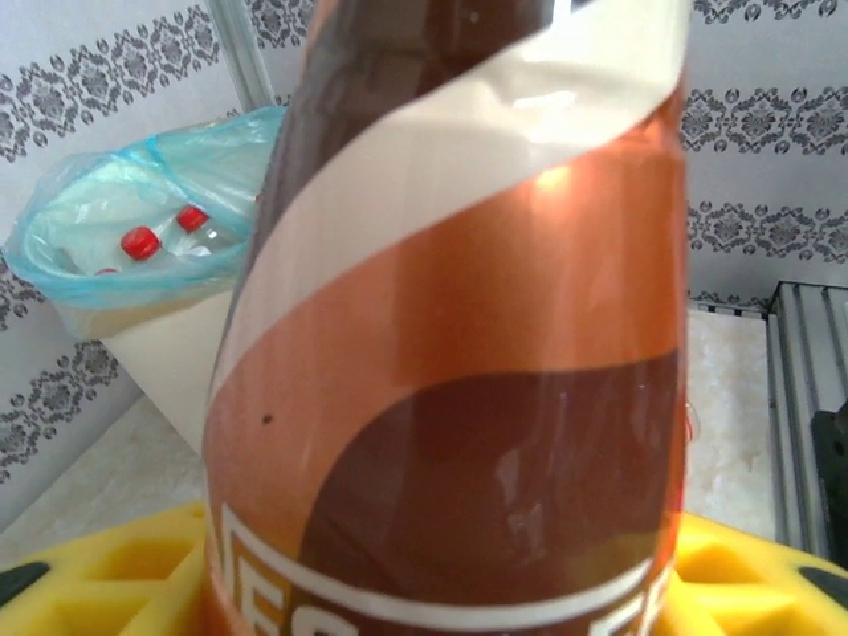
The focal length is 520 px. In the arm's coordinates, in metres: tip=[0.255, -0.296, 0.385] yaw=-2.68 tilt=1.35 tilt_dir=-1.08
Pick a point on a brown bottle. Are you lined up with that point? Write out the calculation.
Brown bottle: at (443, 447)
Where the gripper would land if lowered straight down: (419, 512)
Error right in the image ≈ 0.009 m
Error up in the image ≈ -0.021 m, ignoring height (the point only appears above the landing spot because of the viewpoint)
Image right, in the arm's axes = (cos(yaw), sin(yaw)) = (cos(-2.68), sin(-2.68)) = (-0.895, -0.445)
Image up, in the arm's axes = (-sin(yaw), cos(yaw)) = (0.445, -0.895)
Move = error right * image right + error up * image up = 0.009 * (-0.895, -0.445) + (-0.021) * (0.445, -0.895) = (-0.017, 0.015) m
New position = tip + move = (0.255, -0.296) + (-0.017, 0.015) = (0.238, -0.281) m
Distance to move = sqrt((-0.017)^2 + 0.015^2) = 0.023 m
Lined up (within 0.02 m)? 0.023 >= 0.02, so no
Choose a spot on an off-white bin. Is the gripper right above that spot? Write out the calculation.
Off-white bin: at (168, 351)
Where the gripper would land if lowered straight down: (419, 512)
Error right in the image ≈ -0.192 m
Error up in the image ≈ 0.214 m
Image right, in the arm's axes = (cos(yaw), sin(yaw)) = (cos(-2.68), sin(-2.68)) = (-0.895, -0.445)
Image up, in the arm's axes = (-sin(yaw), cos(yaw)) = (0.445, -0.895)
Move = error right * image right + error up * image up = -0.192 * (-0.895, -0.445) + 0.214 * (0.445, -0.895) = (0.267, -0.106) m
New position = tip + move = (0.255, -0.296) + (0.267, -0.106) = (0.522, -0.402) m
Distance to move = sqrt(0.267^2 + (-0.106)^2) = 0.287 m
Lined up (within 0.02 m)? 0.287 >= 0.02, so no
